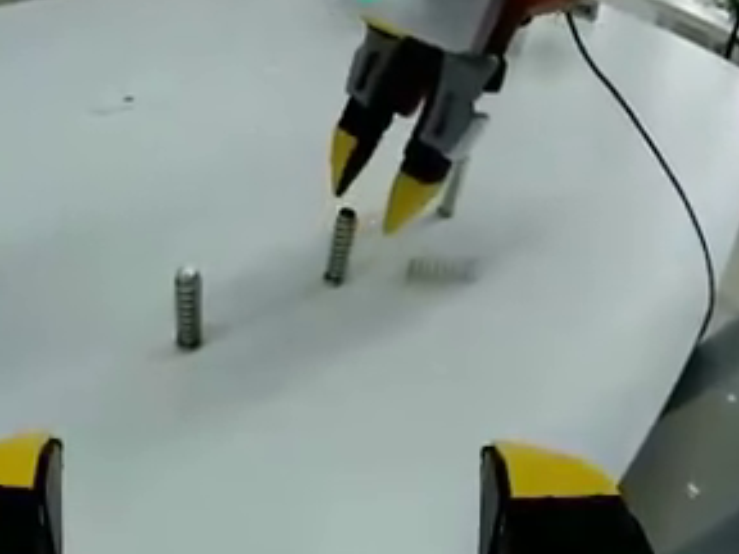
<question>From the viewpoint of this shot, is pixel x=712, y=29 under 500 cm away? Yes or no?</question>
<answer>yes</answer>
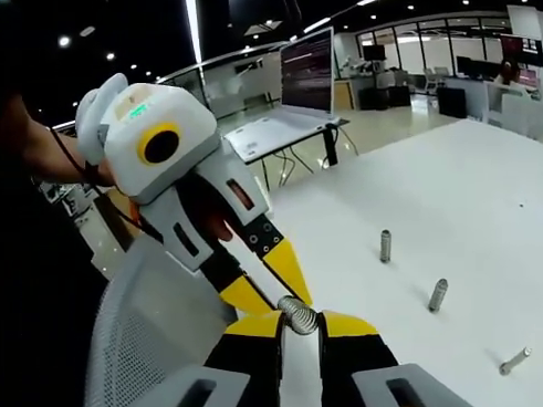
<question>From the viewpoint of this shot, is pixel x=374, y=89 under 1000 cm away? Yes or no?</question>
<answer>yes</answer>
